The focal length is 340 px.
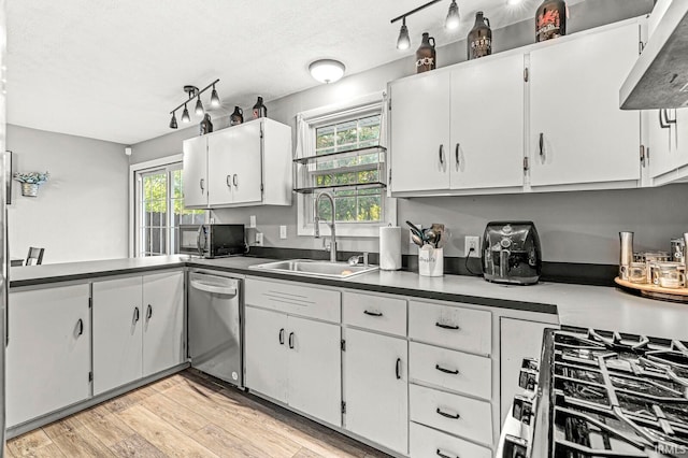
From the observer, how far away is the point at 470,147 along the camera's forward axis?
1.90 metres

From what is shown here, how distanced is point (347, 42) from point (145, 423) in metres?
2.76

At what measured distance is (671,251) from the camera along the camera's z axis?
1.61m

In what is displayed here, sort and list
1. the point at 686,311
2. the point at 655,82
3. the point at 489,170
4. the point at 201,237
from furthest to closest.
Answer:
the point at 201,237, the point at 489,170, the point at 686,311, the point at 655,82

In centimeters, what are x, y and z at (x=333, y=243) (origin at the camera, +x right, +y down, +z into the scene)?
(-8, 11, 265)

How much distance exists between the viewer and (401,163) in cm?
214

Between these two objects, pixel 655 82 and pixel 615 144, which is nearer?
pixel 655 82

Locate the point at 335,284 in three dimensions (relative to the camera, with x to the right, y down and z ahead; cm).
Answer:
(-5, 32, 196)

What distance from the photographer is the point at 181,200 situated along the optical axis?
14.4 feet

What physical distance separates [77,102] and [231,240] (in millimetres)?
2057

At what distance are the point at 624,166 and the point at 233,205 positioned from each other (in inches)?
108

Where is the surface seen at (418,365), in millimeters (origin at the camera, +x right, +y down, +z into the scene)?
(364, 663, 1681)

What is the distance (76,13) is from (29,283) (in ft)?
5.19

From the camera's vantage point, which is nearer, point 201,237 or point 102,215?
point 201,237

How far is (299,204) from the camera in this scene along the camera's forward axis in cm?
303

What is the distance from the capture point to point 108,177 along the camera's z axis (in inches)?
190

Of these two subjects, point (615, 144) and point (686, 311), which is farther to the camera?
point (615, 144)

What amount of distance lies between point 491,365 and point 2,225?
162 centimetres

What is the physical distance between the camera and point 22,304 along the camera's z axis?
1993 millimetres

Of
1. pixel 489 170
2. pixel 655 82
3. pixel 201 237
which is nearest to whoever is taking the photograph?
pixel 655 82

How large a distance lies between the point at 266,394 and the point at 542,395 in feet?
6.76

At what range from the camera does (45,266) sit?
8.44ft

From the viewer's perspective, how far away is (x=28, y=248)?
4.10 meters
